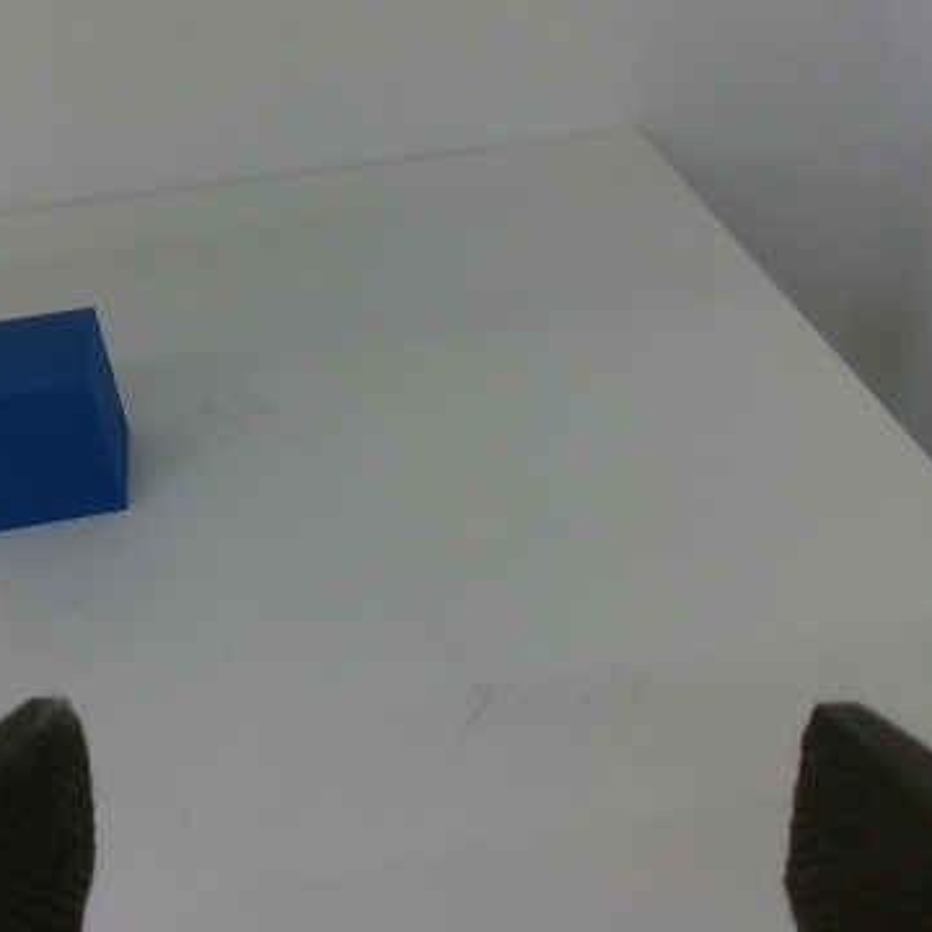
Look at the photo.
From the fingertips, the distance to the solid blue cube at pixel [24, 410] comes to 27 centimetres.
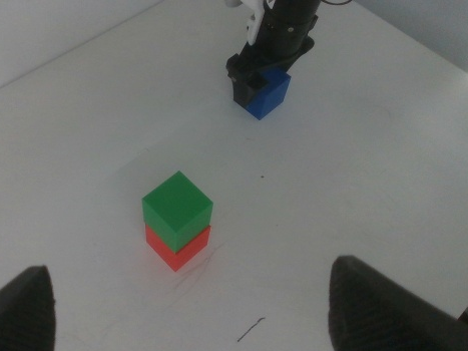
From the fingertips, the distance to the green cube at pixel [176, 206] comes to 31 centimetres.
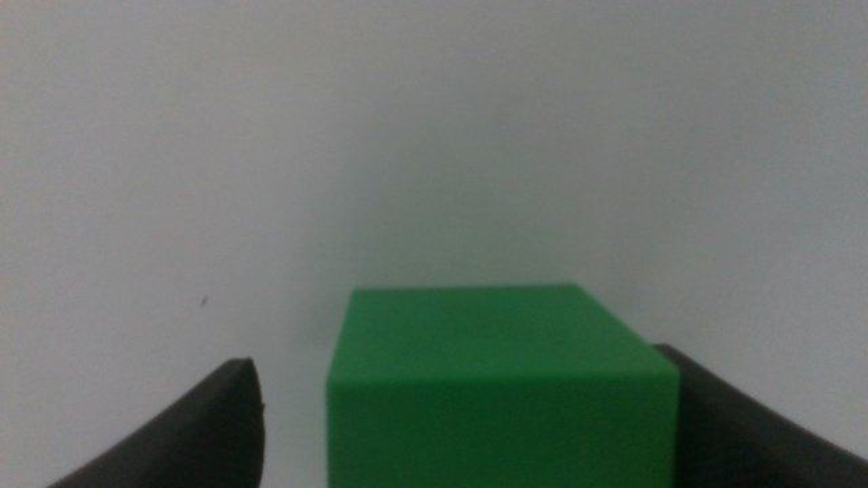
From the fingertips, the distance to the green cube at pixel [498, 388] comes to 2 centimetres.
